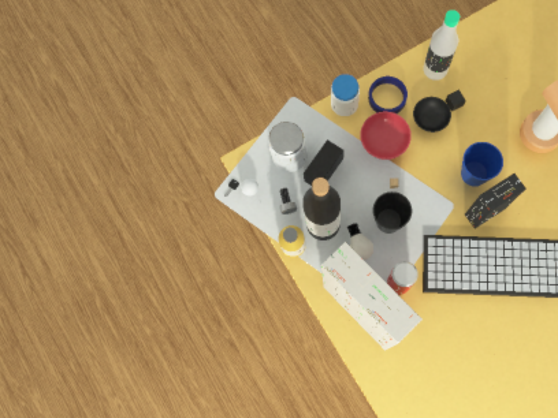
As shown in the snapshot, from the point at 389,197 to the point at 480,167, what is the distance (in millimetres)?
249

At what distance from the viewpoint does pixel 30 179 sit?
2371mm

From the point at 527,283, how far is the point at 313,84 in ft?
4.193

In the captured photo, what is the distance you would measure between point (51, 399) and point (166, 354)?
1.296ft

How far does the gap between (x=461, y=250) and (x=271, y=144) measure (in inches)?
18.94

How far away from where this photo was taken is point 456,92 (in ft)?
4.776

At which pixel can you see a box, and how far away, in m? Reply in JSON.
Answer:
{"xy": [324, 163], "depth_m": 1.407}

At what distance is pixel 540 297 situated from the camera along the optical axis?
134.3 cm

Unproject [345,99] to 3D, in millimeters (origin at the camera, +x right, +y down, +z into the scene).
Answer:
(151, -246, 1404)

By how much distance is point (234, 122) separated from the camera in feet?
7.750

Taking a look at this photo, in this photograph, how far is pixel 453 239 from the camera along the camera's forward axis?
1384 mm

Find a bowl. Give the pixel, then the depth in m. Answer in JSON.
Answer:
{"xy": [431, 114], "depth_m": 1.477}

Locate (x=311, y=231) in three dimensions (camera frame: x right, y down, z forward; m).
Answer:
(0.074, 0.049, 1.383)

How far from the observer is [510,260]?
135.8 centimetres

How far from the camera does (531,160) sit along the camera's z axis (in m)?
1.431

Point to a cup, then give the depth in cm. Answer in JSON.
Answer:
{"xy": [480, 163], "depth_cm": 143.4}

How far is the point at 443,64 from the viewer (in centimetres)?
142.8

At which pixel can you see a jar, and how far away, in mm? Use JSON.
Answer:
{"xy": [345, 94], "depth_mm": 1404}
